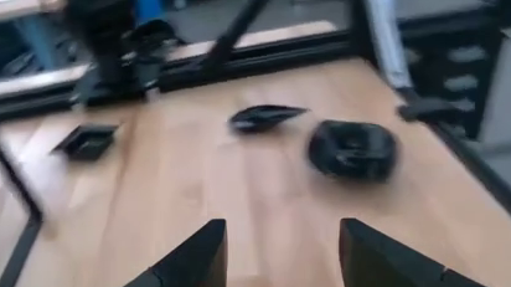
gripper approach offset of the black teardrop plate located at (256, 118) - 36 centimetres
